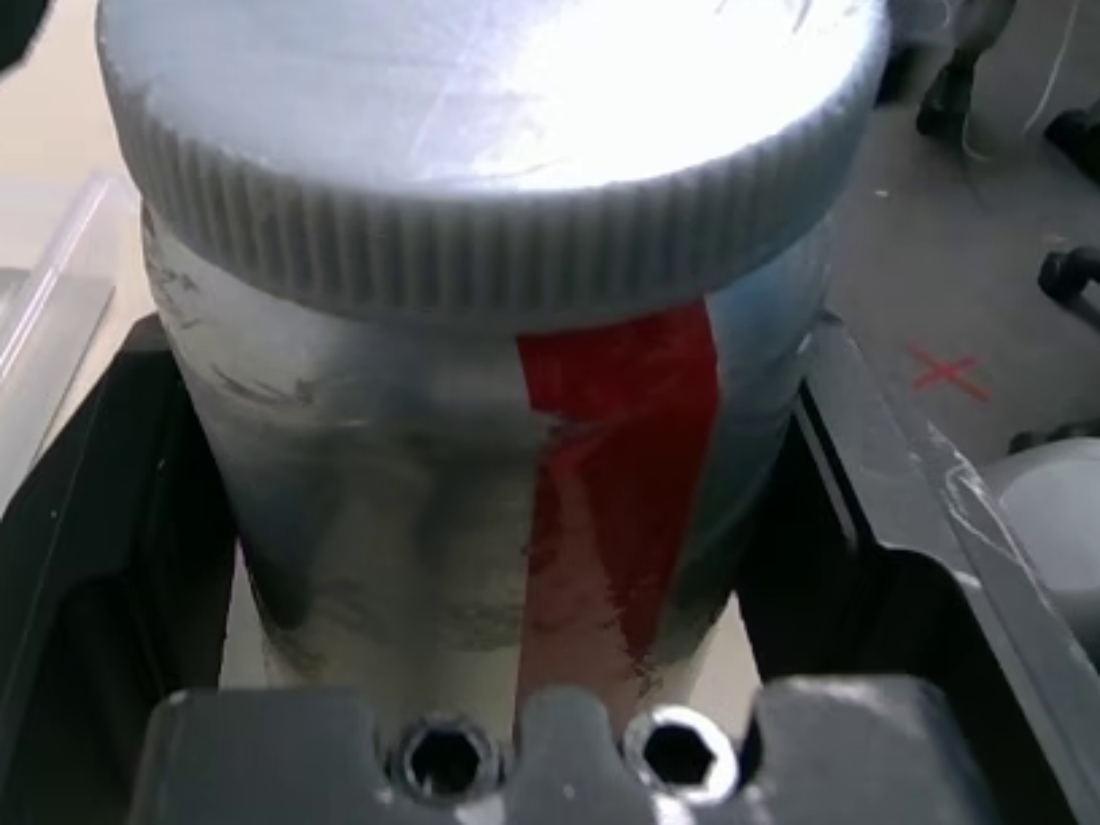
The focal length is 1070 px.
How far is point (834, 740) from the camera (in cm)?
6.5
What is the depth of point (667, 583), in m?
0.089
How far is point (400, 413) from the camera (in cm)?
7.2
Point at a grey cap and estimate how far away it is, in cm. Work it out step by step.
Position in the image: (516, 74)
Edges: (102, 38), (870, 102)
Apparent size = √((870 - 102)² + (102 - 38)²) = 771 px
True size ≈ 5.1 cm
Distance from the camera = focal length · true size / apparent size = 1070 · 5.1 / 771 = 7.1 cm
